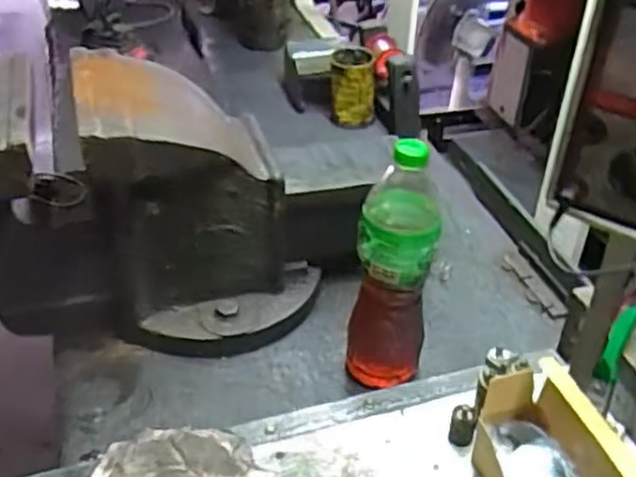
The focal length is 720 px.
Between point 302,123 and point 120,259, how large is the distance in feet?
1.907

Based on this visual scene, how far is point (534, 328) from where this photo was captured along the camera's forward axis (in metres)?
0.854

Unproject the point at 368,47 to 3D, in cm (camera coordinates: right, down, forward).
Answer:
(8.2, -30.9, 117.0)

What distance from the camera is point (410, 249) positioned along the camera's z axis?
0.653 meters

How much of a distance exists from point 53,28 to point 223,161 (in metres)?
0.920

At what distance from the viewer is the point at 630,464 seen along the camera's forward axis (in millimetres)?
516

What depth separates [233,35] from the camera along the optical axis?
1464mm

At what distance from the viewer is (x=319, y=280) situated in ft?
2.803

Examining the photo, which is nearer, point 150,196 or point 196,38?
point 150,196

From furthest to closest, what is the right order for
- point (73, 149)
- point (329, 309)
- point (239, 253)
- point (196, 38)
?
point (196, 38)
point (73, 149)
point (329, 309)
point (239, 253)

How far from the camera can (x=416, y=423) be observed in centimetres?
69.1

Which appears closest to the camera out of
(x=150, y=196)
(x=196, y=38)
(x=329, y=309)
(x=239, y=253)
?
(x=150, y=196)

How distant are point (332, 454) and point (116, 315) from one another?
282mm

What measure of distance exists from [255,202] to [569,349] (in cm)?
36.3

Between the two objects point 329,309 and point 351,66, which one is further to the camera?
point 351,66

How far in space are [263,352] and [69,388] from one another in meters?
0.201

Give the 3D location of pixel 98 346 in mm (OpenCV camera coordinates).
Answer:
(-236, 116, 793)

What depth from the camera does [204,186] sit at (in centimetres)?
71.8

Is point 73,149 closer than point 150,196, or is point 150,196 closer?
point 150,196

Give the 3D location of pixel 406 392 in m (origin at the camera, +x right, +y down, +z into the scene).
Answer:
(0.090, 0.156, 0.729)

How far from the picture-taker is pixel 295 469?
646 millimetres

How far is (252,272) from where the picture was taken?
789mm

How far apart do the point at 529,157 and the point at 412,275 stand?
2.979 feet
